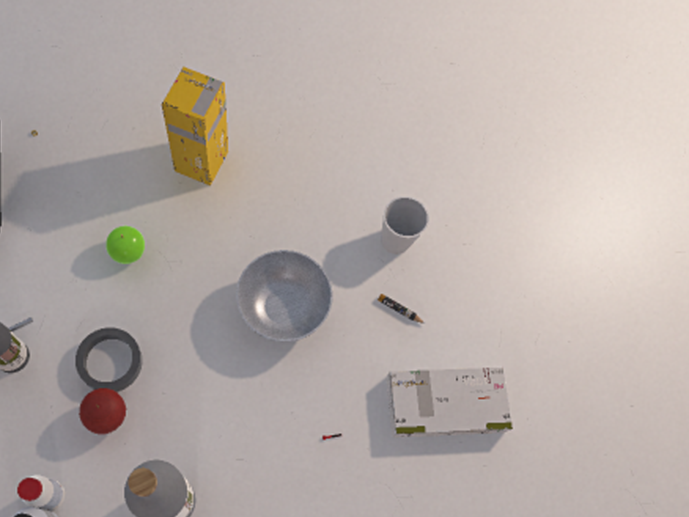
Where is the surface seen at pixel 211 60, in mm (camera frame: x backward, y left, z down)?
(-1365, 250, -370)

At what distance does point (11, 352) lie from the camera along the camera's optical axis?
103.7 centimetres

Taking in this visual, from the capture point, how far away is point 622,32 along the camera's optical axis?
1.499 m

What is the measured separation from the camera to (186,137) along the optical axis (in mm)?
1143

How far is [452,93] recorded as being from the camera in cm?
139.7

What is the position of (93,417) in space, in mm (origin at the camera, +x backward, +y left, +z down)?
(-1028, 367, 232)

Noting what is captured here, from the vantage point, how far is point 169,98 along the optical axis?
1.086 m

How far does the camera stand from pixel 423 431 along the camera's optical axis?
1105 mm

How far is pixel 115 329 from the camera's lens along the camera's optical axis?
1.120 m

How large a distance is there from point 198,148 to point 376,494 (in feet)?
1.993

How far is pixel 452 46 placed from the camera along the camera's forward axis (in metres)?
1.440
